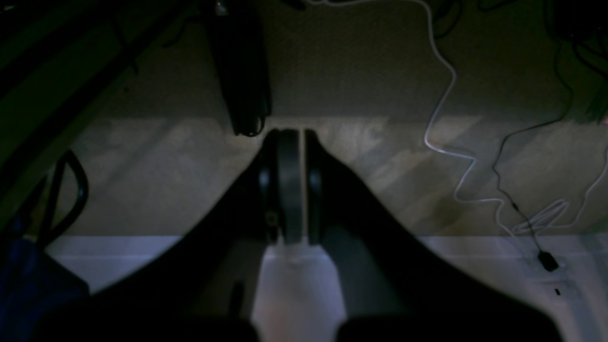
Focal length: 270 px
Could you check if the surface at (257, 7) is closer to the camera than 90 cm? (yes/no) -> Yes.
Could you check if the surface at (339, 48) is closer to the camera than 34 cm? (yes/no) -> No.
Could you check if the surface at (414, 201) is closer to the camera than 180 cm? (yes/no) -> Yes.
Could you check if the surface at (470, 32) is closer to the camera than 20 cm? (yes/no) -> No.
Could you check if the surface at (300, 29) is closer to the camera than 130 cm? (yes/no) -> Yes.
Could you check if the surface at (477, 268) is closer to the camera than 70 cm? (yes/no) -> No.
